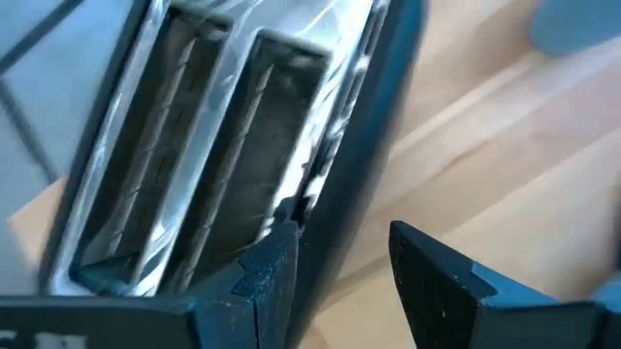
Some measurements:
**Question:** Along the optical axis, what's the offset from point x=396, y=29 to point x=455, y=140, in mm?
**Answer:** 159 millimetres.

**Question:** is point x=179, y=169 nearer to camera compared to point x=597, y=38
**Answer:** Yes.

**Question:** Roughly how far is point x=479, y=300 from point x=179, y=169 in the actual scene, in mm?
**Answer:** 118 millimetres.

**Question:** checking depth order, point x=479, y=300 or point x=412, y=81 nearer the camera?
**Answer:** Point x=479, y=300.

